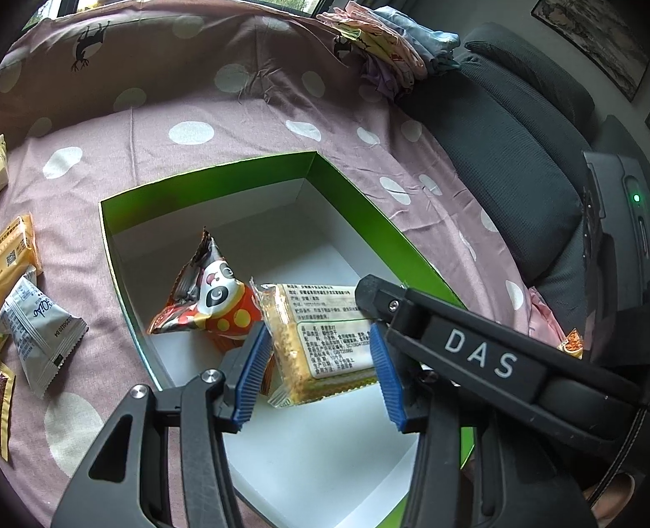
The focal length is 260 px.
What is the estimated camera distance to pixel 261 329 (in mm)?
106

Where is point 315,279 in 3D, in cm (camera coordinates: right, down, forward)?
(-0.9, 1.4, 23.6)

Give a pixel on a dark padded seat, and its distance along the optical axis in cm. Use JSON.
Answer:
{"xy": [511, 157], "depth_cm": 52.1}

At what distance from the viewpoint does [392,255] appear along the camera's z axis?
0.220 m

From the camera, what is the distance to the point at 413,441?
0.569 ft

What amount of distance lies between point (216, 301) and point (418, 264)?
0.157m

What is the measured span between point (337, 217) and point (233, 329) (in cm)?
15.5

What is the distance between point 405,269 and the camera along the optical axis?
0.215 meters

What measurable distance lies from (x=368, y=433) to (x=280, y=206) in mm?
235

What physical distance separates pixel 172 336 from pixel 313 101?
51.3 cm

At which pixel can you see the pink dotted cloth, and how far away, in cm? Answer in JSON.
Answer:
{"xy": [240, 128], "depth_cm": 33.4}

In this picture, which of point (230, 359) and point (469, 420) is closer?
point (469, 420)

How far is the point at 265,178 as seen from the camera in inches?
8.60

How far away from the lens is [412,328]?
7.3 centimetres

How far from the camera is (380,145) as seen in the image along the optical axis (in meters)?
0.509

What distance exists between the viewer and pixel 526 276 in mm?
545

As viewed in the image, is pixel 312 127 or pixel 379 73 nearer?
pixel 312 127

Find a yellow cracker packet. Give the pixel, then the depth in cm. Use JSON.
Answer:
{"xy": [323, 345], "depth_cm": 11.1}

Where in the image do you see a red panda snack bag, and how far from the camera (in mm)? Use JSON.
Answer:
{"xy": [214, 299], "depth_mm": 133}

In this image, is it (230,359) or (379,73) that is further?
(379,73)

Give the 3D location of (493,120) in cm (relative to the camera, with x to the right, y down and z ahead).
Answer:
(49.6, -42.2, 54.4)

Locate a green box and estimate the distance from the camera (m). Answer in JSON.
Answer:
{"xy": [348, 208], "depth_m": 0.235}
